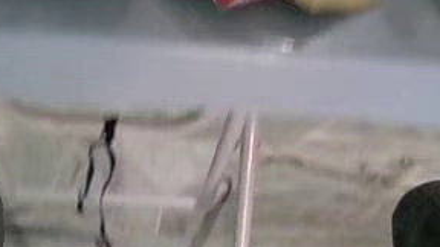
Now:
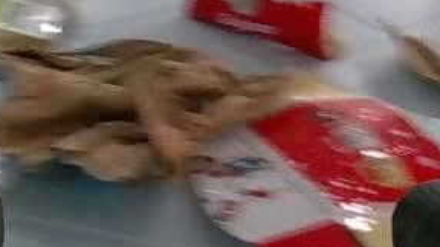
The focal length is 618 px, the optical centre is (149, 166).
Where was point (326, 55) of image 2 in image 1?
out of view
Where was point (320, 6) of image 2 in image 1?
out of view
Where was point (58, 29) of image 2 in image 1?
out of view
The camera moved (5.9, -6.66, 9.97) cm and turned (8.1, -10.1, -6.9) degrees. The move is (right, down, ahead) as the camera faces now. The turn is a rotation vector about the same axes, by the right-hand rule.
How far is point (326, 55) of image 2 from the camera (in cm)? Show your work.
Match in image 1: out of view, so can't triangulate
Depth ≈ 39.6 cm
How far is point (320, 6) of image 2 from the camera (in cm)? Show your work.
Match in image 1: out of view, so can't triangulate
Depth ≈ 37.3 cm
